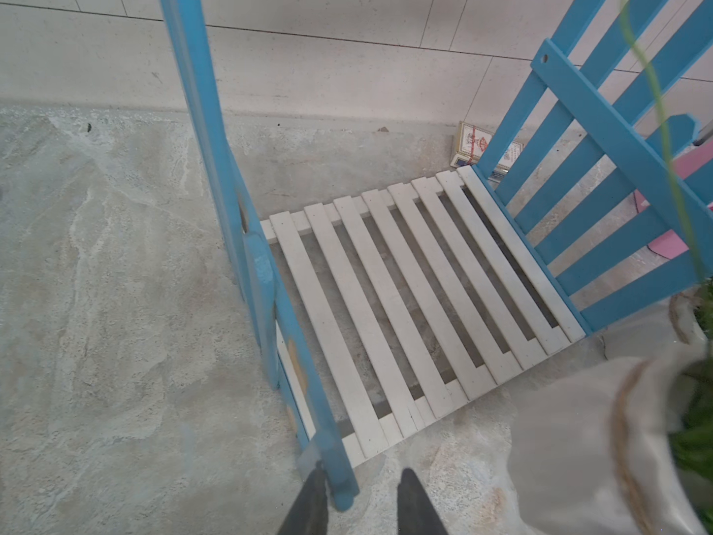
(1) How much distance separates the camera from point column 195, row 493 (cm)?
Solution: Roughly 21.4 cm.
(2) how far between point column 77, row 175 and point column 358, row 452
(Unit: cm)
Solution: Roughly 33.7 cm.
(3) What depth would a depth sensor at the camera report for point column 77, row 175 (cm)?
Solution: Roughly 31.5 cm.
(4) I need the actual distance from point column 23, row 224 to point column 195, row 493, not the on-screen one. (Unit: cm)
Solution: Roughly 25.2 cm.
(5) I want the one farther from the camera, point column 358, row 452 or point column 23, row 224.
Solution: Point column 23, row 224.
(6) How far away does point column 152, row 119 sit from the point where this was shot (cm)?
Solution: Roughly 36.0 cm.
(7) Give me the range from the camera to point column 63, row 415. (Unit: cm)
Solution: Roughly 22.4 cm.
